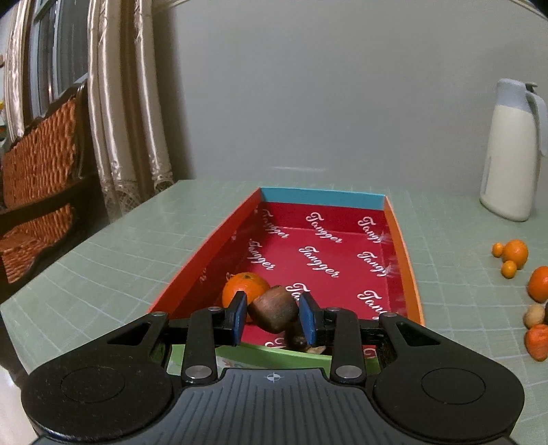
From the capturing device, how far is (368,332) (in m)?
0.091

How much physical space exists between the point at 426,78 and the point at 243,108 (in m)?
0.425

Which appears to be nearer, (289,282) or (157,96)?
(289,282)

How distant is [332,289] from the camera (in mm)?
239

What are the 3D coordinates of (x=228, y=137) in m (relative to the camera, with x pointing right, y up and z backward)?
(-0.111, 0.249, -0.603)

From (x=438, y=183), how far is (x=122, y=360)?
1.989 ft

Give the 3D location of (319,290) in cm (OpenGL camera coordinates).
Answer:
(4.4, -5.1, -24.1)

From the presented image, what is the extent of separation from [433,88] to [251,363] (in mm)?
572

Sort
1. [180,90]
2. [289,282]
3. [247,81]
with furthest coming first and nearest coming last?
1. [180,90]
2. [247,81]
3. [289,282]

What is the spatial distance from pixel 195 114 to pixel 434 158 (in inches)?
23.38

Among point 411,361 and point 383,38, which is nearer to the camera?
point 411,361

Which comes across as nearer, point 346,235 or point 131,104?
point 346,235

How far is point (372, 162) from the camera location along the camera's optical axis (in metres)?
0.513

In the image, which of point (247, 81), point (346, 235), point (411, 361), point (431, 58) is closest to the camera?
point (411, 361)

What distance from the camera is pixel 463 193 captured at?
0.459 m

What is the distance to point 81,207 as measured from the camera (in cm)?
62.0

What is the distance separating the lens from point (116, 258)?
0.312 metres

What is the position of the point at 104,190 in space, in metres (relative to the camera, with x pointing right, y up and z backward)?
(-0.458, 0.127, -0.583)

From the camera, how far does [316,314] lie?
108 mm

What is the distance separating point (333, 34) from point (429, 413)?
602 mm

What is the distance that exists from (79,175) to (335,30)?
0.796m

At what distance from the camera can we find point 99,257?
0.315m

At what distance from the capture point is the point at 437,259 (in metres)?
0.267
